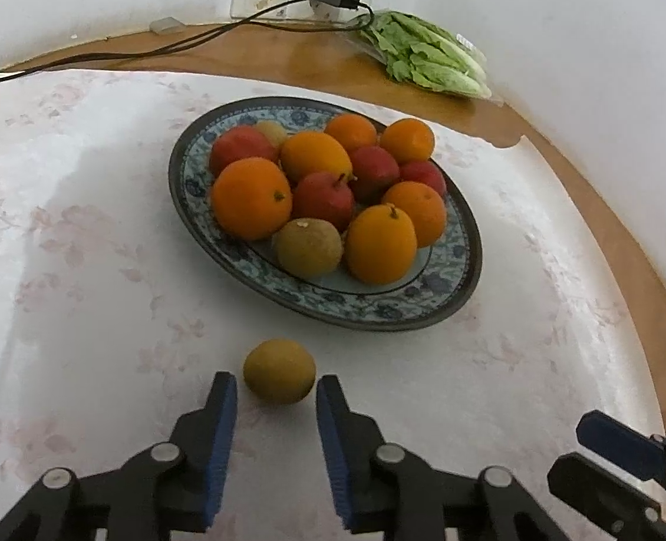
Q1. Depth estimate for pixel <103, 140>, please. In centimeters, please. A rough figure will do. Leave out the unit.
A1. 18

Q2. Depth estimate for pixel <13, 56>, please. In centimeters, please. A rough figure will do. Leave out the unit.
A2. 21

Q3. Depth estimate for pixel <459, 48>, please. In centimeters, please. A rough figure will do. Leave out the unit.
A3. 41

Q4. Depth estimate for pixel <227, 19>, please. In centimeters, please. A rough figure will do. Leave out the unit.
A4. 38

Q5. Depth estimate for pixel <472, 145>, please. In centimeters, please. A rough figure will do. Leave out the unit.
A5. 34

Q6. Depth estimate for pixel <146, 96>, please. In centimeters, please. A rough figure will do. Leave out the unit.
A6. 22

